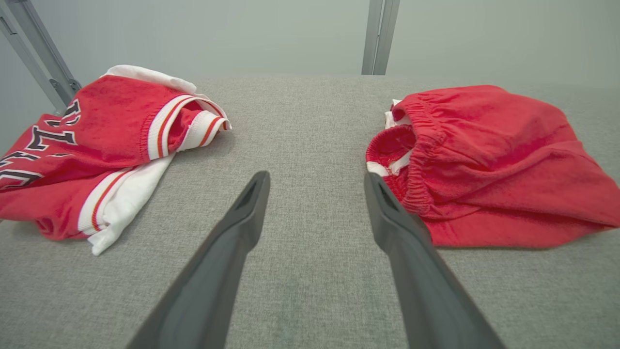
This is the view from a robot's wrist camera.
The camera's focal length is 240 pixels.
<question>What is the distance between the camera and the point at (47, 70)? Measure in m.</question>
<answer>0.735m.</answer>
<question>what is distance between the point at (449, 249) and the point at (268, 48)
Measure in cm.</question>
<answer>68.8cm.</answer>
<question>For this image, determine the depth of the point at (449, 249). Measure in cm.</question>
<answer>16.4cm.</answer>
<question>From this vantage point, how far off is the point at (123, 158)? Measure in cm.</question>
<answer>20.4cm.</answer>
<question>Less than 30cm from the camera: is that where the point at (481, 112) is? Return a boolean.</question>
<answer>True</answer>
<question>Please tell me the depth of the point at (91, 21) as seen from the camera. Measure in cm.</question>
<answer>64.9cm.</answer>
